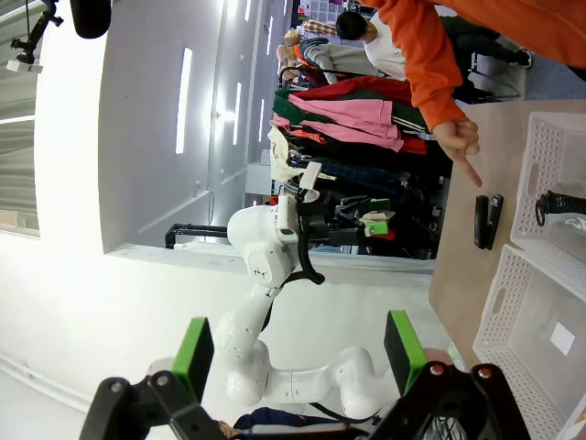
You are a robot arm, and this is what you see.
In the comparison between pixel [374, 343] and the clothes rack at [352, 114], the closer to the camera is the clothes rack at [352, 114].
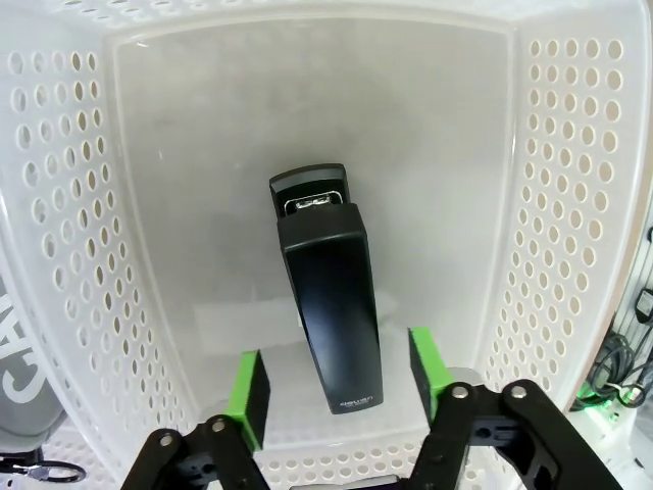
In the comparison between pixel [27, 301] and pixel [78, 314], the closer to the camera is pixel [27, 301].
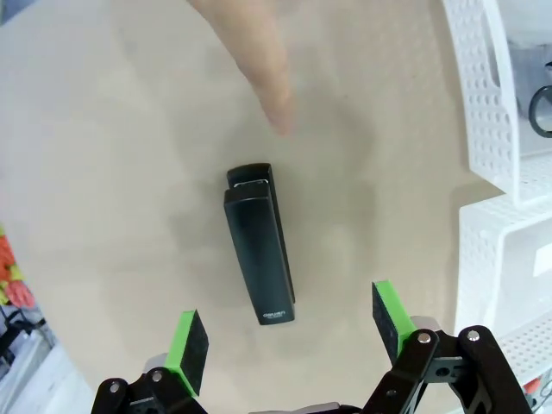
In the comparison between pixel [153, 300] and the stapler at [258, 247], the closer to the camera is the stapler at [258, 247].
